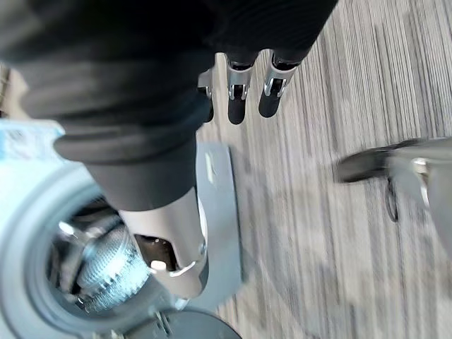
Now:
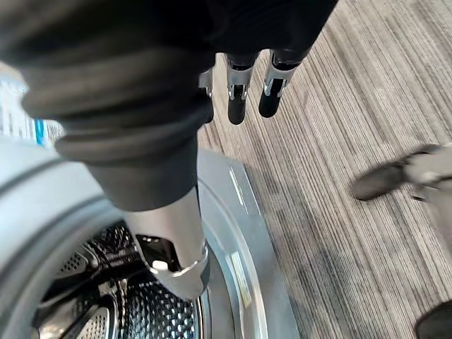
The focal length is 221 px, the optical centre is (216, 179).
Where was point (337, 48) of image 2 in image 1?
[324, 53]
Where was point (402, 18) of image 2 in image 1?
[391, 29]
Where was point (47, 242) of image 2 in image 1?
[69, 199]
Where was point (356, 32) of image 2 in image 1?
[344, 38]
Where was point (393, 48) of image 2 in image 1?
[370, 61]
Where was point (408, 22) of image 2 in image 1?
[394, 34]
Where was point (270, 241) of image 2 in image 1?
[235, 209]
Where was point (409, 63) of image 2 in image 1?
[380, 80]
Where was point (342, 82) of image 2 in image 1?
[319, 88]
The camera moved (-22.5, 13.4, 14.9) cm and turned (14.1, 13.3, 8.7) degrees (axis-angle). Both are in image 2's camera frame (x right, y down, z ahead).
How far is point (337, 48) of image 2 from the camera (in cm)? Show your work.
Same point in image 1: (324, 53)
Lens distortion: small
Corrected for the turn = (324, 53) rotated by (-14.1, -13.3, -8.7) degrees = (246, 115)
Shift in x = 246 - 337 = -91 px
Pixels from centre = 246 - 216 = 30 px
Depth = (focal length · move right - pixels from centre · move ahead) / shift = (221 · (-22.5) - 30 · 14.9) / (-91) = (-4972.5 - 447) / (-91) = -5419.5 / (-91) = 59.6 cm
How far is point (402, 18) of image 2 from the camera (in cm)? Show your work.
Same point in image 1: (391, 29)
Lens distortion: small
Corrected for the turn = (391, 29) rotated by (-14.1, -13.3, -8.7) degrees = (290, 95)
Shift in x = 290 - 402 = -112 px
Pixels from centre = 290 - 216 = 74 px
Depth = (focal length · move right - pixels from centre · move ahead) / shift = (221 · (-22.5) - 74 · 14.9) / (-112) = (-4972.5 - 1102.6) / (-112) = -6075.1 / (-112) = 54.2 cm
